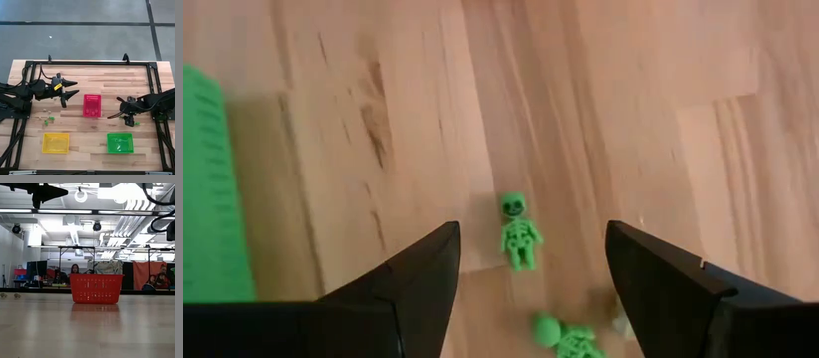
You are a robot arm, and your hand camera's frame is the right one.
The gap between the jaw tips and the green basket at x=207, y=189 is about 14 centimetres.
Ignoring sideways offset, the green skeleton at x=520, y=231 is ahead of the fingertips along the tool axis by 3 centimetres.
